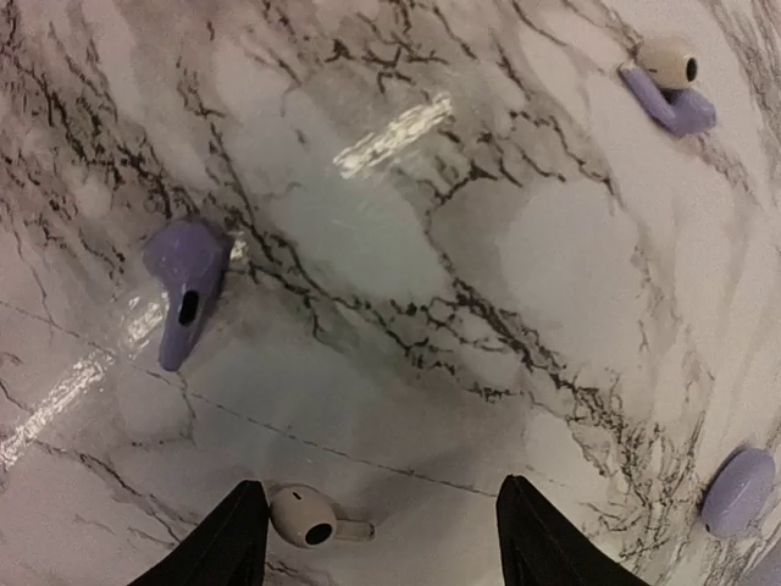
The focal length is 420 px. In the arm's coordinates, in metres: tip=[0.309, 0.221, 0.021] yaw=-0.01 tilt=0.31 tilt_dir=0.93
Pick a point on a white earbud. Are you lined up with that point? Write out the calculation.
White earbud: at (305, 519)
Spot straight below the gripper: (375, 476)
Offset right in the picture ≈ -0.019 m
Offset up in the picture ≈ -0.002 m
Picture right, in the arm's axes = (cos(yaw), sin(yaw)) = (cos(-0.01), sin(-0.01)) = (1.000, -0.010)
Picture up, in the arm's axes = (-sin(yaw), cos(yaw)) = (0.010, 1.000)
Move = offset right · picture right + offset up · picture up = -0.019 · (1.000, -0.010) + (-0.002) · (0.010, 1.000) = (-0.019, -0.002) m
Target = tip + move = (0.309, 0.221) + (-0.019, -0.002) = (0.290, 0.219) m
Length of the move = √((-0.019)² + (-0.002)²) = 0.019 m
Lined up (within 0.02 m)? 0.019 < 0.02, so yes
